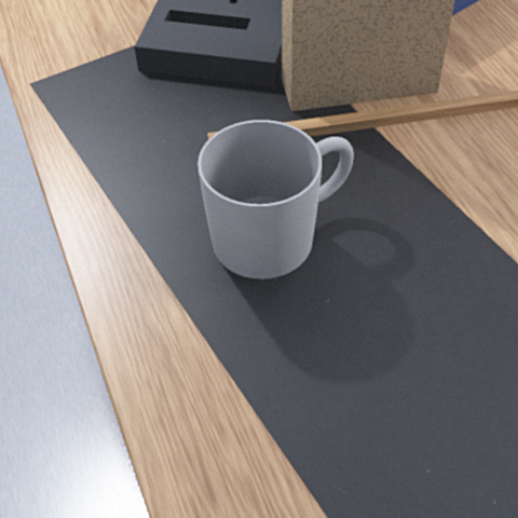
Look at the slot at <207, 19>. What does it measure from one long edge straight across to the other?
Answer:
1.8 cm
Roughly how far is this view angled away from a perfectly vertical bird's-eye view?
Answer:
40°
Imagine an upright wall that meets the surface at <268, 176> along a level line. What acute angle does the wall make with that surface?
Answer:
4°
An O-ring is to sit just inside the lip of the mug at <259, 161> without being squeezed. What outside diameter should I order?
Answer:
8.1 cm
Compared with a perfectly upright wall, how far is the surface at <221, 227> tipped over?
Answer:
3°
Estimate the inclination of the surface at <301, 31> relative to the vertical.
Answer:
0°
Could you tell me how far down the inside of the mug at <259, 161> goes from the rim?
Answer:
7.3 cm
